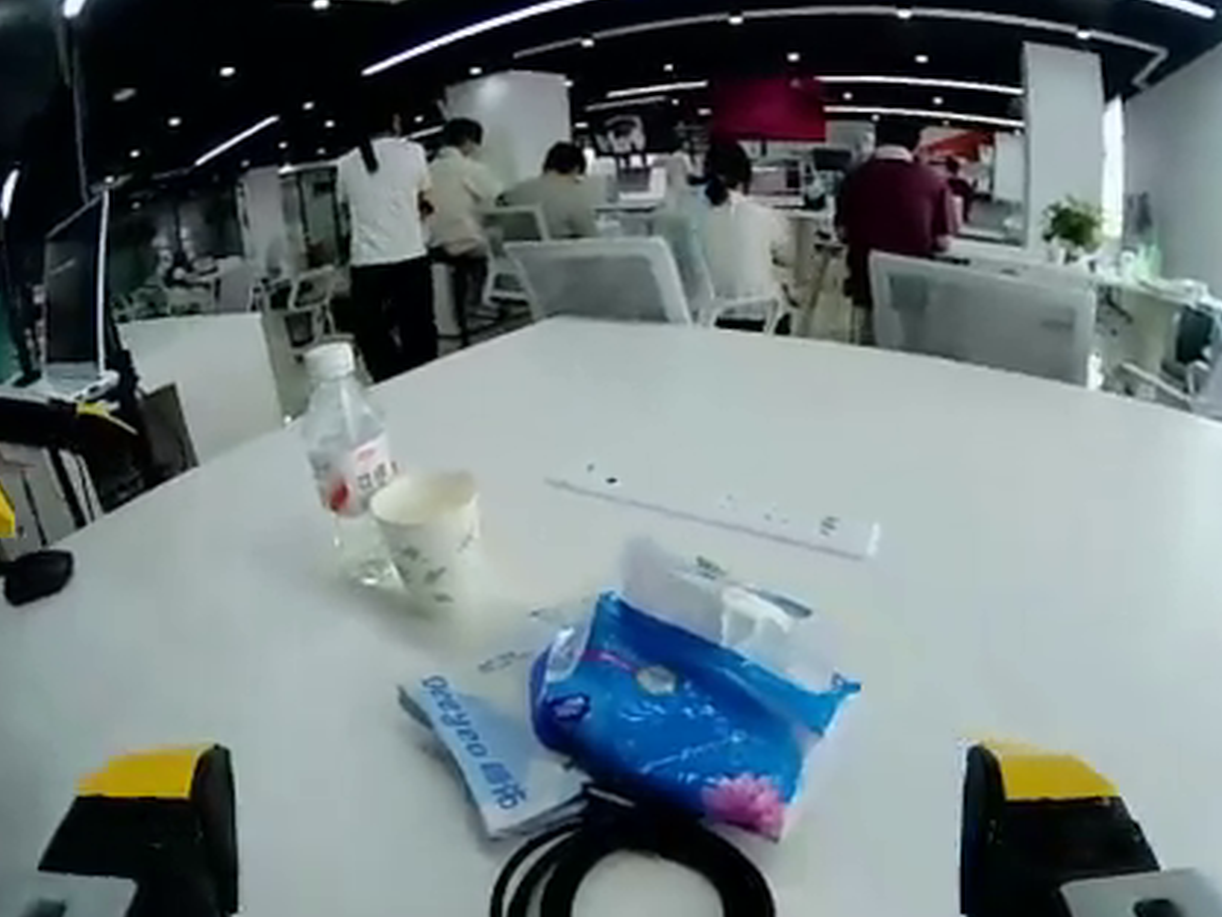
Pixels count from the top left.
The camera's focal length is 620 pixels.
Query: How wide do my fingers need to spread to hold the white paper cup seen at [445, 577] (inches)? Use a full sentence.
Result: The white paper cup seen at [445, 577] is roughly 2 in across.
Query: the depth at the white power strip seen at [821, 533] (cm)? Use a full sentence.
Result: The white power strip seen at [821, 533] lies at roughly 47 cm from the camera.
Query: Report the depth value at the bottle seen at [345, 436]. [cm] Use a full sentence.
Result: Looking through the camera, the bottle seen at [345, 436] is about 41 cm away.
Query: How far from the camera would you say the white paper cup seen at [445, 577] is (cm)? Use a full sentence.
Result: From the viewpoint of this photo, the white paper cup seen at [445, 577] is 39 cm away.
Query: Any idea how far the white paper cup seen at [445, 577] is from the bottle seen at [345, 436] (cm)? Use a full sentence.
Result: From the white paper cup seen at [445, 577] to the bottle seen at [345, 436] it is 12 cm.
